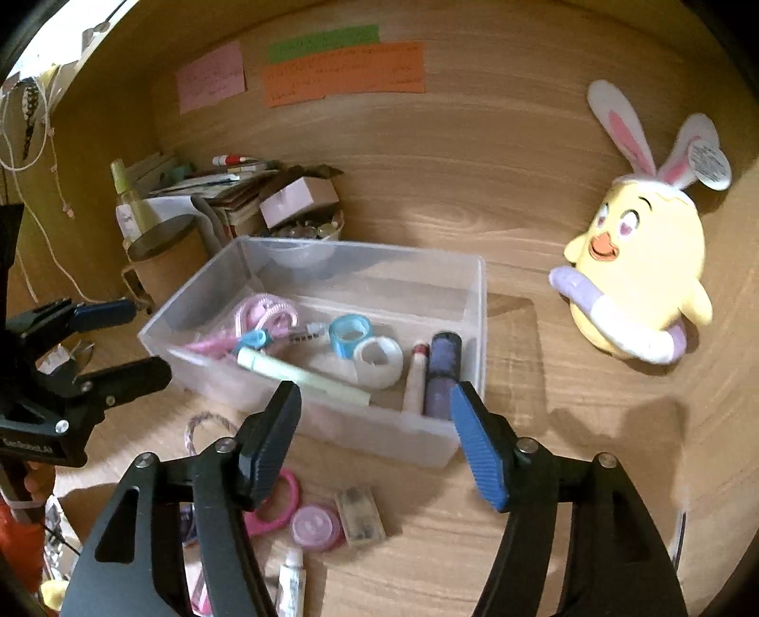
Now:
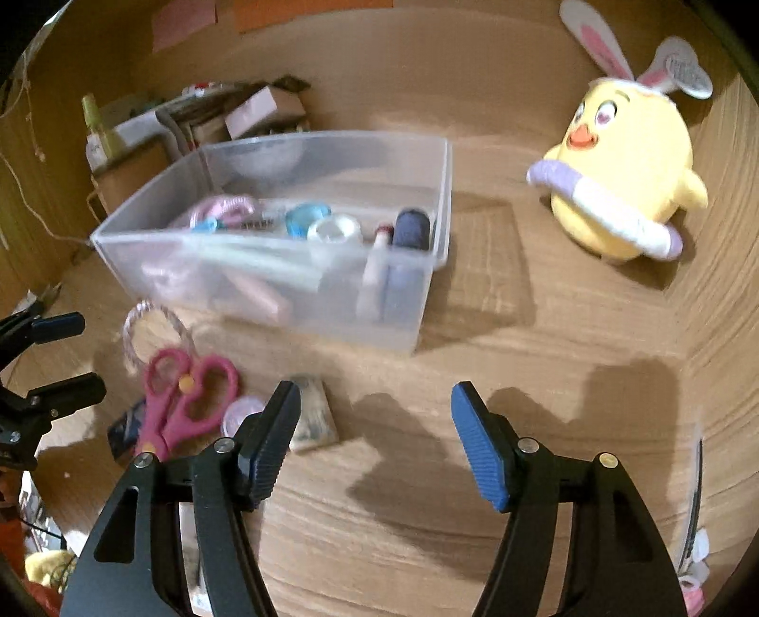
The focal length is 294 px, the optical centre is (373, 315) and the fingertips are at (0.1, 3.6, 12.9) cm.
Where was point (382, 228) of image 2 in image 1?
[419, 349]
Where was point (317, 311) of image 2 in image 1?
[365, 429]
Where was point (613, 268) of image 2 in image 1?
[622, 362]
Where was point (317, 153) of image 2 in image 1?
[356, 261]
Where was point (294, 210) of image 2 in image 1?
[336, 320]
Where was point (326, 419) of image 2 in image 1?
[377, 523]
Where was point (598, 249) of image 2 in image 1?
[609, 350]
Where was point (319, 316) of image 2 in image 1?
[367, 434]
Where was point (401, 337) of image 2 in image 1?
[437, 453]
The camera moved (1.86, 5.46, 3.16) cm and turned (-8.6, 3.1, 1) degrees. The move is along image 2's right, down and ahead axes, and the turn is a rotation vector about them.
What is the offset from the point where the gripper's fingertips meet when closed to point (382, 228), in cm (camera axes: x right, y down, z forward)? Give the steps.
In image 1: (419, 349)
Lens distortion: small
Without the rotation = (419, 349) rotated by (8.6, -3.1, -1) degrees = (403, 304)
Parallax in y = 304 − 228 = 76 px
Pixels from centre = 304 − 315 = -11 px
Depth = (focal length × move down − pixels from centre × move ahead) / parallax = (294 × 5.46 − (-11) × 3.16) / 76 = (1605.24 − (-34.76)) / 76 = 1640 / 76 = 21.6 cm
Right of the camera ≈ 0.7 cm
Down from the camera ≈ -6.6 cm
Offset = (right, down, depth) − fingertips = (0.7, -6.6, 21.6) − (0.1, 3.6, 12.9) = (0.6, -10.2, 8.7) cm
Between the fingers? no
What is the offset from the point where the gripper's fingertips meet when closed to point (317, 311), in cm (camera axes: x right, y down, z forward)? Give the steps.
In image 1: (365, 429)
Lens distortion: too large to triangulate
Depth by eye ≈ 15.4 cm
Right of the camera = (x − centre x) × depth / focal length = (317 − 373) × 15.4 / 294 = -2.9 cm
Down from the camera = (y − centre y) × depth / focal length = (311 − 315) × 15.4 / 294 = -0.2 cm
Offset = (right, down, depth) − fingertips = (-2.9, -0.2, 15.4) − (0.1, 3.6, 12.9) = (-3.0, -3.8, 2.5) cm
Between the fingers? no
